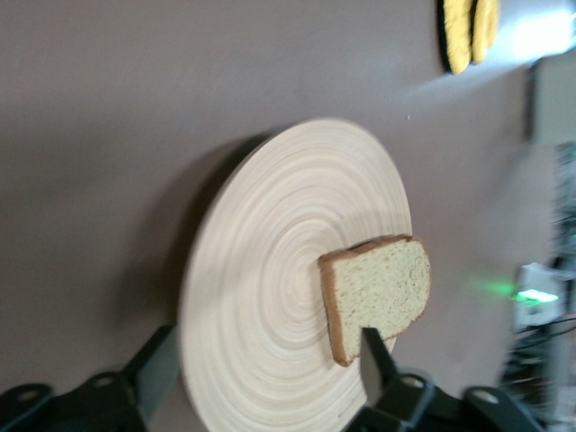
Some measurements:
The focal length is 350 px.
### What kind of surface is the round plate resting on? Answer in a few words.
A plain, smooth, brownish-grey surface

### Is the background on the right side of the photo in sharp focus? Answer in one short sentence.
No, the background on the right is blurry.

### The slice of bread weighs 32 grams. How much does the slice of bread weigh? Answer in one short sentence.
The slice of bread weighs 32 grams.

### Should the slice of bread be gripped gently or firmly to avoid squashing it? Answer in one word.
Gently

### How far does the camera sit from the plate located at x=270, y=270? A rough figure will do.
Roughly 30 cm from the viewpoint.

